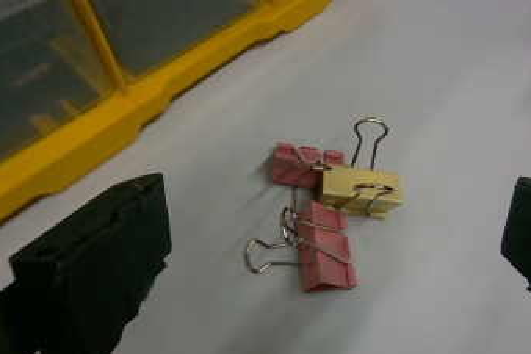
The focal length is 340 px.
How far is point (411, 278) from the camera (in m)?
0.184
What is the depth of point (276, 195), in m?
0.198
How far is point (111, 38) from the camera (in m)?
0.165
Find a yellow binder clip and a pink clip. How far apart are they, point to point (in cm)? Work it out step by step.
Yellow binder clip: pixel (361, 191), depth ≈ 17.4 cm
Pink clip: pixel (328, 273), depth ≈ 16.6 cm
Difference in the image plane ≈ 4.3 cm
Depth difference = 17.4 - 16.6 = 0.8 cm
Straight-line distance = √(difference in the image plane² + depth difference²) = √(4.3² + 0.8²) = 4.4 cm
